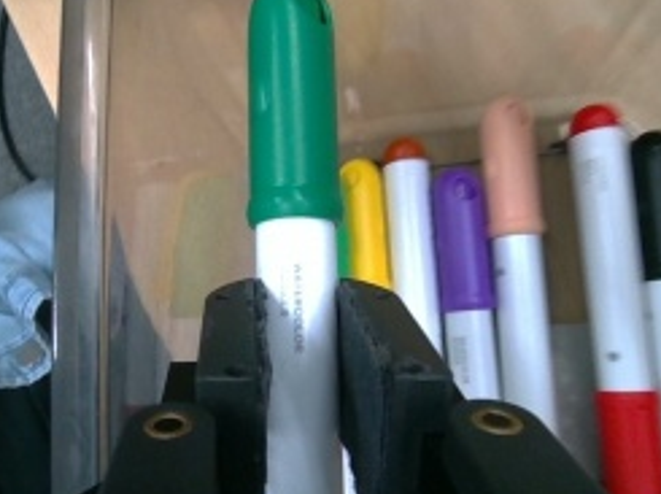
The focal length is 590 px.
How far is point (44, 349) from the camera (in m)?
0.277
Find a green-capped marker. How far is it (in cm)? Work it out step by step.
Location: (295, 139)
Opposite edges: (249, 99), (335, 99)
Apparent span = 335 - 249 = 86 px
True span ≈ 1.6 cm
Distance = focal length × true span / apparent span = 590 × 1.6 / 86 = 11.0 cm
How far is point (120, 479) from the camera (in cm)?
6.2
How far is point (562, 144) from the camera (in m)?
0.202
